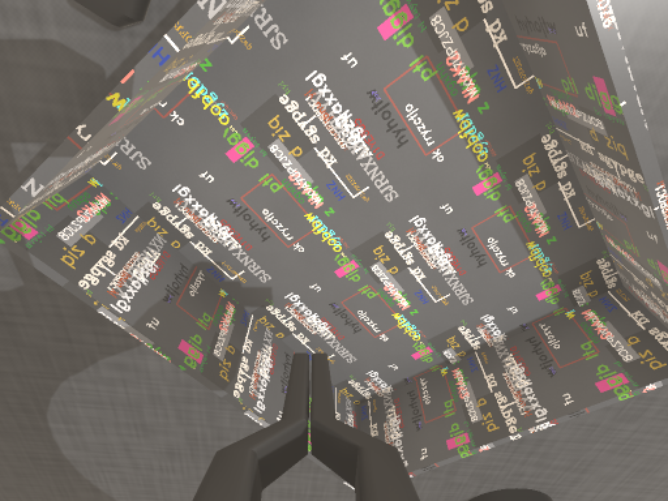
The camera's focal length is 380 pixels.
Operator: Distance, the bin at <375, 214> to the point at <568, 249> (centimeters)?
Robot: 10.4 cm
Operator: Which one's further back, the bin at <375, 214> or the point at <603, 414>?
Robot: the point at <603, 414>
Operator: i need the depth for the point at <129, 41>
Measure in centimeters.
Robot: 14.9 cm
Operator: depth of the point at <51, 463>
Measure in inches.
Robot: 12.3 in
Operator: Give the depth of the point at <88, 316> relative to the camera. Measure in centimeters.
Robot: 22.6 cm
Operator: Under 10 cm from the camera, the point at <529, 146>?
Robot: no
